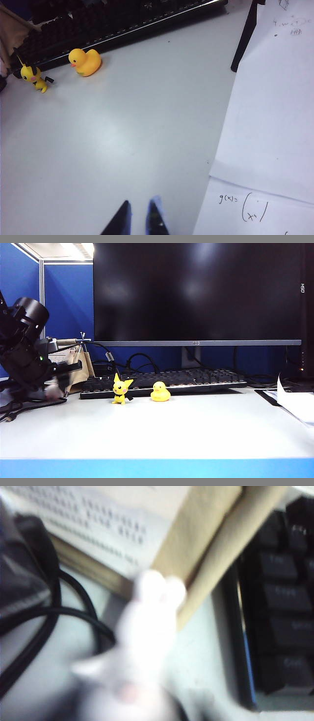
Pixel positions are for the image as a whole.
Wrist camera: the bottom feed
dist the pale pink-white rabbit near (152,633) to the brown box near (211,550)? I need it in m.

0.036 meters

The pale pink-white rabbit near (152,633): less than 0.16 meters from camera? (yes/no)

yes

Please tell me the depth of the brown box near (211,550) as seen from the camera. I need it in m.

0.076 meters

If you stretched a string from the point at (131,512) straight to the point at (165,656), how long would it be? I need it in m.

0.069 meters

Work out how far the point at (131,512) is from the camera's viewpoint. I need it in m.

0.077 meters

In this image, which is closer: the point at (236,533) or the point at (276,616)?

the point at (236,533)

